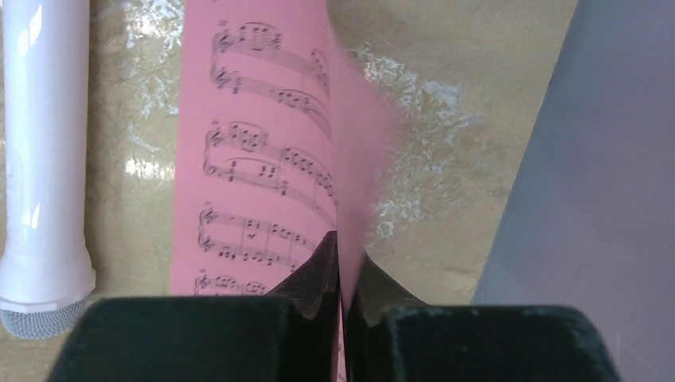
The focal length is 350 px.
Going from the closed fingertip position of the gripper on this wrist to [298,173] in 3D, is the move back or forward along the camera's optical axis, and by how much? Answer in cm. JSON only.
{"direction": "forward", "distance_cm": 6.2}

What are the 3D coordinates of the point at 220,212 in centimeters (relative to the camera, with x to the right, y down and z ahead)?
(-7.8, 1.0, 22.0)

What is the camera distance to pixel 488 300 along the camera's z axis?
265 mm

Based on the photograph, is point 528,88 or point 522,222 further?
point 522,222

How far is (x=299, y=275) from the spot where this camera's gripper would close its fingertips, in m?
0.055

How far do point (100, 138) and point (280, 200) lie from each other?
4.49 inches

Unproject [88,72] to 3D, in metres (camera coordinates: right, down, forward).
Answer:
(-0.143, -0.069, 0.192)

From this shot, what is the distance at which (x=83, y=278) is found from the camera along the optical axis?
0.213m

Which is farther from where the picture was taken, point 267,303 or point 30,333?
point 30,333

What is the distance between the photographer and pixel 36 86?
0.165 m

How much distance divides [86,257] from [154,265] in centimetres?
4.0

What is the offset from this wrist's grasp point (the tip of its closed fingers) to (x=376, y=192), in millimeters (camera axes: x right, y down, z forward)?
(23, -28, 76)

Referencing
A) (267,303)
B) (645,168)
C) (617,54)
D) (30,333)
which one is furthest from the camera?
(30,333)

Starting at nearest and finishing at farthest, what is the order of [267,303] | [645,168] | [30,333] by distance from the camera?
[267,303]
[645,168]
[30,333]

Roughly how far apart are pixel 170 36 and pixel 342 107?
10.1 centimetres

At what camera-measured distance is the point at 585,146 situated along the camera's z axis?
7.88 inches

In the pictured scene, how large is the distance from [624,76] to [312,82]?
0.543 ft

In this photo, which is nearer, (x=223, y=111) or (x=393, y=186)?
(x=223, y=111)

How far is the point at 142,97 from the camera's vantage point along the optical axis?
0.198 metres

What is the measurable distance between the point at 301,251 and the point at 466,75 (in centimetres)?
14.8

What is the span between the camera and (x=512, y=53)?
194 millimetres

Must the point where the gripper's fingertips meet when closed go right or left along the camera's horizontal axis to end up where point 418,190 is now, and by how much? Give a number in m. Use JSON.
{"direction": "right", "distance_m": 0.050}

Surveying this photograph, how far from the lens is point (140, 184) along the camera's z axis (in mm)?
218

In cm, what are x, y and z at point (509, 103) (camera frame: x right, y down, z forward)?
(9.8, -5.5, 20.5)

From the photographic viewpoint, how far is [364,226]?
232mm

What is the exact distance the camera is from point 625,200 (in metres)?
0.171
